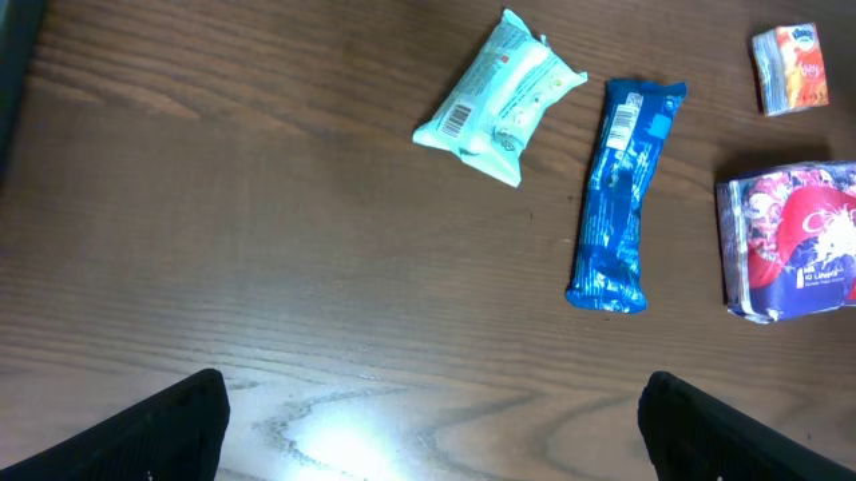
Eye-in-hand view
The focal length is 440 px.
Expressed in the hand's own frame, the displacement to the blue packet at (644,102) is 16.8 cm right, 2.1 cm up and 28.6 cm forward.
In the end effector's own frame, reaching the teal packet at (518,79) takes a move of 6.3 cm right, 3.9 cm up and 26.6 cm forward.
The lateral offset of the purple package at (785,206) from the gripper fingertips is 27.9 cm right.
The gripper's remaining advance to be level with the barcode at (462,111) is 24.9 cm.
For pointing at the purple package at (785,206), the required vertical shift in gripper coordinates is down.
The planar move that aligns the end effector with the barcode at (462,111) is 2.2 cm right and 1.9 cm up.
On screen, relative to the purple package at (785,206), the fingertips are lower.
